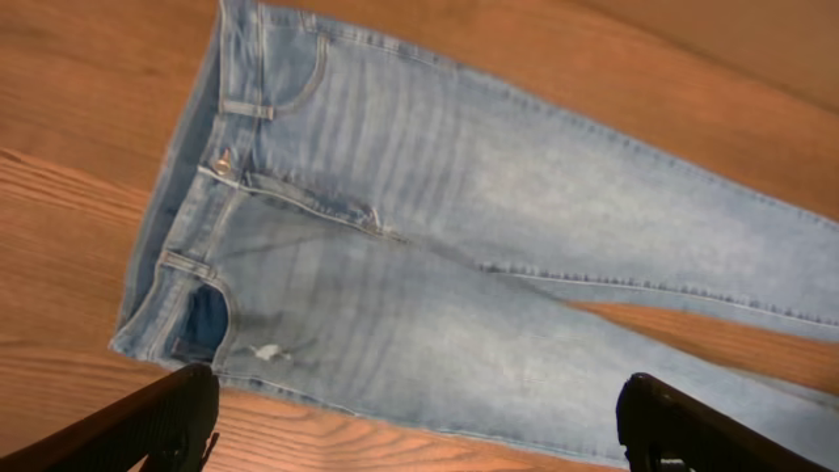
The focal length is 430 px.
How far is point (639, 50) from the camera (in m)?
0.521
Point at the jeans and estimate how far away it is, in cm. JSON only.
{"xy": [395, 205], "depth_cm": 45.6}
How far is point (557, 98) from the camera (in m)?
0.499
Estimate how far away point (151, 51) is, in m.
0.423
